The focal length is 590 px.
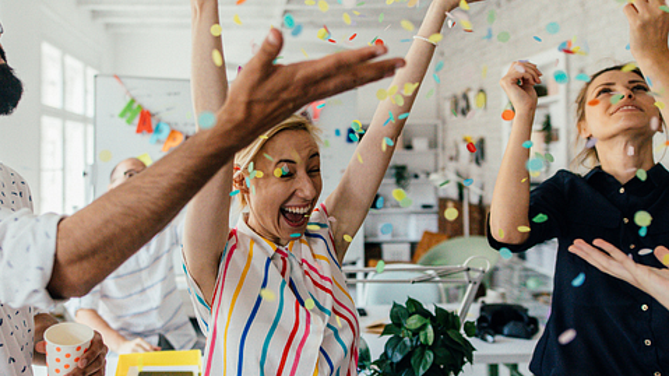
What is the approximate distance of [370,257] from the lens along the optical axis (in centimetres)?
767

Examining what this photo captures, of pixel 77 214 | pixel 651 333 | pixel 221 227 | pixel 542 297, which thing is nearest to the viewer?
pixel 77 214

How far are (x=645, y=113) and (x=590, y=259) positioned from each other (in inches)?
19.0

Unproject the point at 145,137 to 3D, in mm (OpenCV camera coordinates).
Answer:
(-1564, -419, 4923)

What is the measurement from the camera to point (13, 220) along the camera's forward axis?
0.77m

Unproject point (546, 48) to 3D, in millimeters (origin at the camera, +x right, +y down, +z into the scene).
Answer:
(1879, -1237, 5189)

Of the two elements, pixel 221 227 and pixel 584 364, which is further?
pixel 584 364

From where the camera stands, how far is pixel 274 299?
1.10m

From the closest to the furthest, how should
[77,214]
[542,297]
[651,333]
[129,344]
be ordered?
1. [77,214]
2. [651,333]
3. [129,344]
4. [542,297]

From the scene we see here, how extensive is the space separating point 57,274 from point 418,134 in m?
7.68

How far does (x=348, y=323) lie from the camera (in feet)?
3.89

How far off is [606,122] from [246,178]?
0.87 metres

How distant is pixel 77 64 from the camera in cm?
693

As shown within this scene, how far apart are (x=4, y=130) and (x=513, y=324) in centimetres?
378

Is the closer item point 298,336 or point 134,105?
point 298,336

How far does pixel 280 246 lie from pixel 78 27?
625cm

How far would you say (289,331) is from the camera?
1086 mm

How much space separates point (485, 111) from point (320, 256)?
18.0 ft

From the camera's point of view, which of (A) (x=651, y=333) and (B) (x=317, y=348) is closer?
(B) (x=317, y=348)

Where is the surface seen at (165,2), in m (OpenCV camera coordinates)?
(-1.89, -2.08, 6.58)

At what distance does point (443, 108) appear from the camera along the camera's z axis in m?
8.14

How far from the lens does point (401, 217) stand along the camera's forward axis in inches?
313

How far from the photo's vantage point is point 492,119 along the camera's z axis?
6137mm
